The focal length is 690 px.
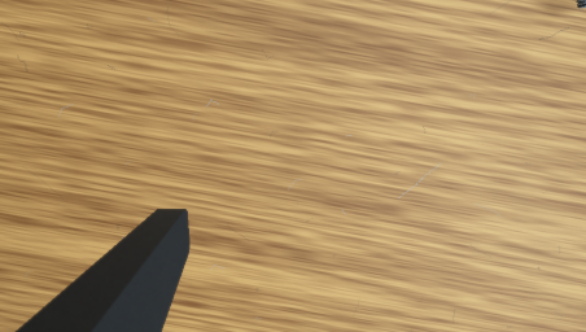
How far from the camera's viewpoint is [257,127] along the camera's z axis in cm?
30.3

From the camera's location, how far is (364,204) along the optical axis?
1.023ft

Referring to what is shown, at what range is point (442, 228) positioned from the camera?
31.3cm

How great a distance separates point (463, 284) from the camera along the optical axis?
322 mm

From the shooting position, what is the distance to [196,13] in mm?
288

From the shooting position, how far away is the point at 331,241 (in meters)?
0.320

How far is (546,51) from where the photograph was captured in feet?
0.922
